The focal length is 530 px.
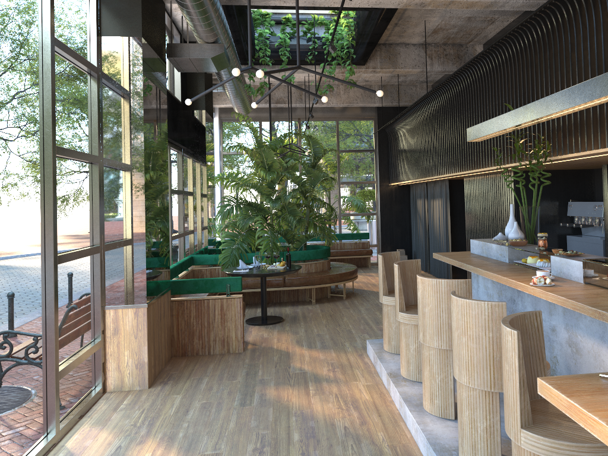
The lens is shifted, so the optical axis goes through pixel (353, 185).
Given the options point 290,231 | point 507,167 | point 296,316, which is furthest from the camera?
point 290,231

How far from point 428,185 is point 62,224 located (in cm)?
848

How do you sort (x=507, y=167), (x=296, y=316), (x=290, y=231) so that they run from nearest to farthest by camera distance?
(x=507, y=167) → (x=296, y=316) → (x=290, y=231)

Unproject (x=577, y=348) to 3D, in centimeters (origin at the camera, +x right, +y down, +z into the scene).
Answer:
(162, 118, 383)

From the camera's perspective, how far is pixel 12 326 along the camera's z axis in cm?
333

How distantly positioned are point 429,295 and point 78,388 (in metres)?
3.02

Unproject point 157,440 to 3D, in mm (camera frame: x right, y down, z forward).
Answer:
(-1409, 1831, 3785)

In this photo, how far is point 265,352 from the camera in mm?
5909

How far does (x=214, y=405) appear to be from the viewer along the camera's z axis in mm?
4409

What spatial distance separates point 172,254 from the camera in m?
7.83

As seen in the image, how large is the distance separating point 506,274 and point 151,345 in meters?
3.34

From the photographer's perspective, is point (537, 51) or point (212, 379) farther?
point (537, 51)

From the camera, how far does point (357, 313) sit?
780 cm

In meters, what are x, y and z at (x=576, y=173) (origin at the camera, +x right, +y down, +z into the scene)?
(3.17, -0.17, 7.50)

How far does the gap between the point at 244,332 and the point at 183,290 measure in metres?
1.29

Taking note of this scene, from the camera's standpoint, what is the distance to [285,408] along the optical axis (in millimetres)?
4301

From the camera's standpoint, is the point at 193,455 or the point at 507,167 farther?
the point at 507,167

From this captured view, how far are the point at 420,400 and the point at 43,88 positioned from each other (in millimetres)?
3638

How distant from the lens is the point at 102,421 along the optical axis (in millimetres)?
4148

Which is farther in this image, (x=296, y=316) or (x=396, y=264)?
(x=296, y=316)

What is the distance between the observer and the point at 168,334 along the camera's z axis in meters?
5.75

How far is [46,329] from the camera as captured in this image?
380 centimetres

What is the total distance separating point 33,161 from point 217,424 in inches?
92.5
